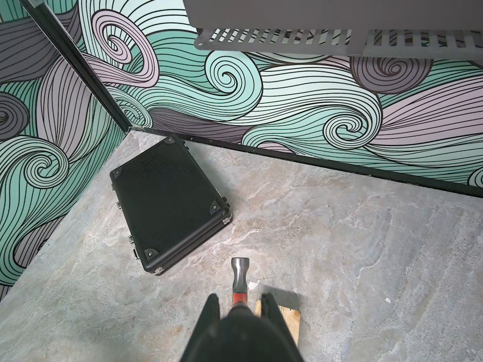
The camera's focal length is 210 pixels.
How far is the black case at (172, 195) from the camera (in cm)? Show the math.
Physical span ≈ 20.5 cm
Edges: (129, 227), (203, 173)
Apparent span = √((203 − 129)² + (227 − 173)²) = 92 px
Distance = focal length × physical span ÷ apparent span = 210 × 20.5 ÷ 92 = 46.8 cm
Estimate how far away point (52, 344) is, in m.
0.434
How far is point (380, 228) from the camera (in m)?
0.455
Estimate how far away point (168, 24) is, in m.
0.447
